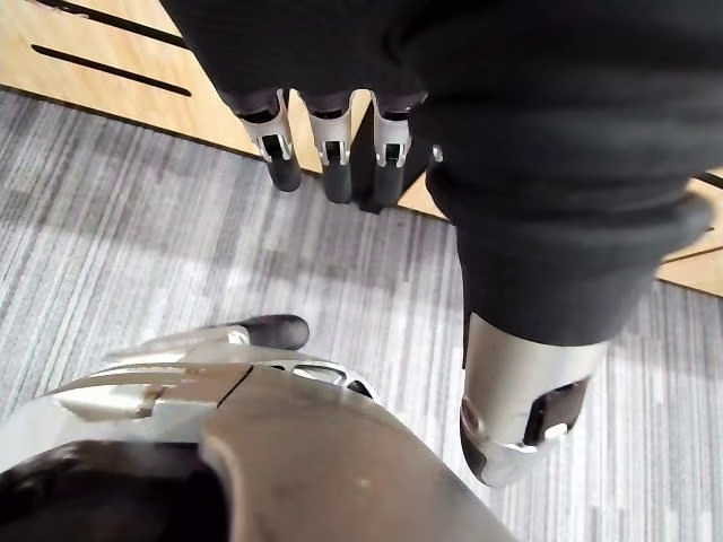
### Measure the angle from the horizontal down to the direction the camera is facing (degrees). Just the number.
70

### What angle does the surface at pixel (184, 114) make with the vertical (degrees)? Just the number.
5

